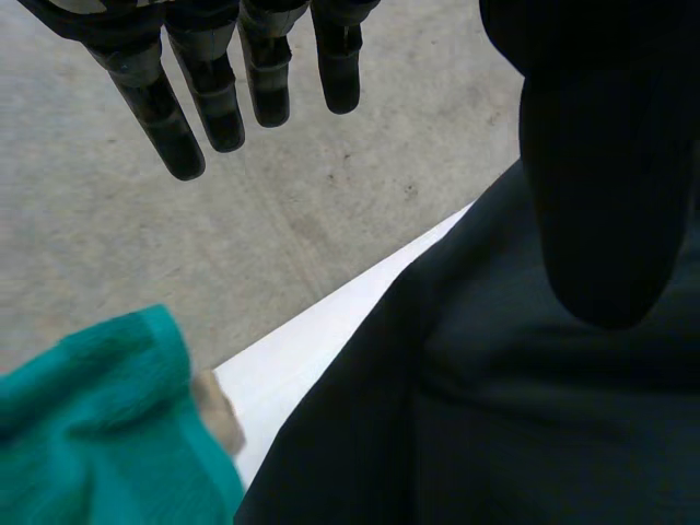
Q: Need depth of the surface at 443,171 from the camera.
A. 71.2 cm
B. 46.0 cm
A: A
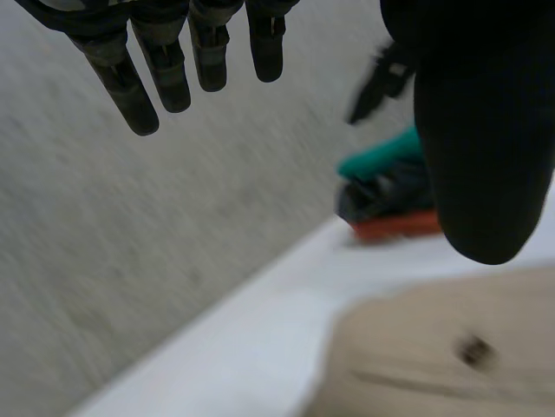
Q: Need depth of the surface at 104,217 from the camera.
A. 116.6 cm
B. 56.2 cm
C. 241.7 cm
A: B
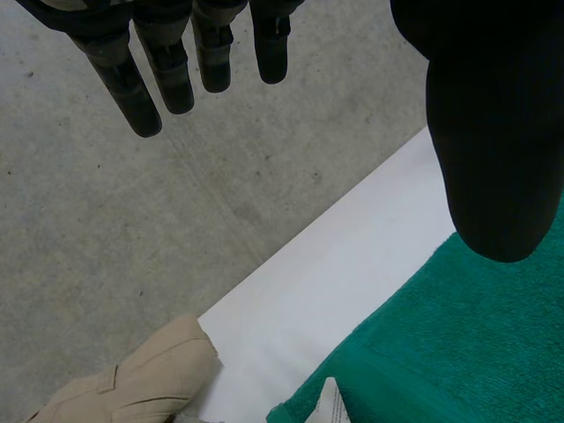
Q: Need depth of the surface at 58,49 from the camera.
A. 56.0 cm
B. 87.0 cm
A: A
